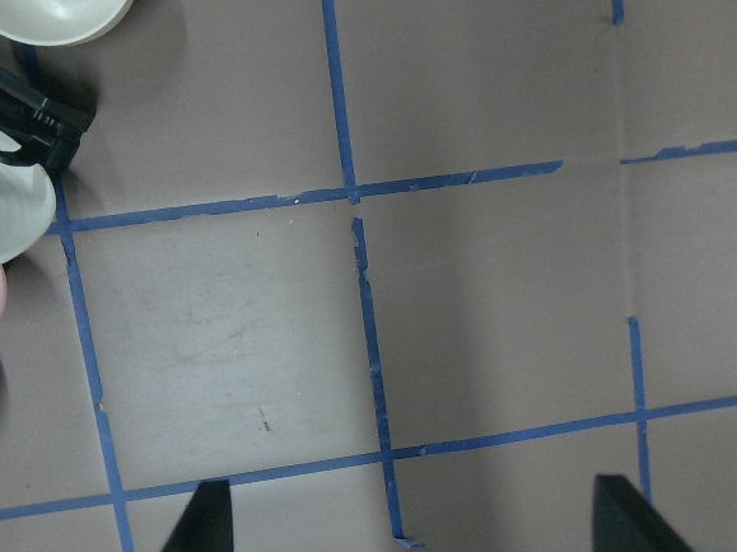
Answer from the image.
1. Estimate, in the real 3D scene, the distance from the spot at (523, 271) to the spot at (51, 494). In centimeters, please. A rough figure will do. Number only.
46
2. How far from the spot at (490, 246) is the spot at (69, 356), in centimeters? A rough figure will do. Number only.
38
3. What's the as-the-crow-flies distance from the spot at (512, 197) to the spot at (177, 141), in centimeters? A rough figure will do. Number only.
29
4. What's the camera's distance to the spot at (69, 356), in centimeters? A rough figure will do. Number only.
50
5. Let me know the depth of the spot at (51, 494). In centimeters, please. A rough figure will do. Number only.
51
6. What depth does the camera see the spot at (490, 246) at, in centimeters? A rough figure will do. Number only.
52
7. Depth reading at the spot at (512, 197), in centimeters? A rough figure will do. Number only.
52
